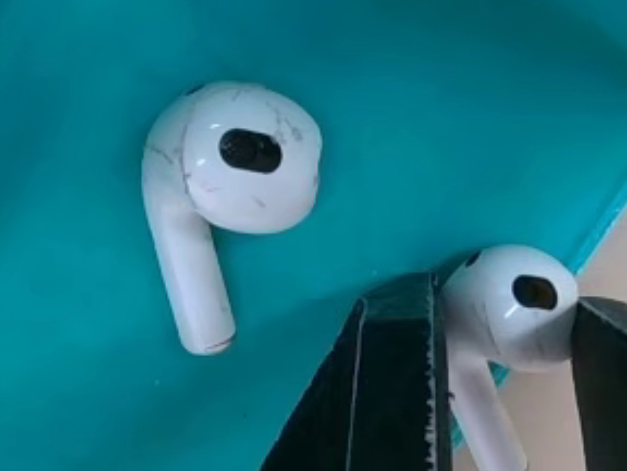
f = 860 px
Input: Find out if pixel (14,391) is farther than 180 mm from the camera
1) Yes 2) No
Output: 2
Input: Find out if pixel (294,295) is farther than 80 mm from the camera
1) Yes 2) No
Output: 1
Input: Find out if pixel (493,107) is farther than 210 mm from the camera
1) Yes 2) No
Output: 2
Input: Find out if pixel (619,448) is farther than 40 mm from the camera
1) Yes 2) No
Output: 1
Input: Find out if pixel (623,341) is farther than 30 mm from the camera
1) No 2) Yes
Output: 2
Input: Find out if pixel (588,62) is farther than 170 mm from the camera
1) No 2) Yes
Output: 1
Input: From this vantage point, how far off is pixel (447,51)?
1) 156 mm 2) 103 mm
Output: 2
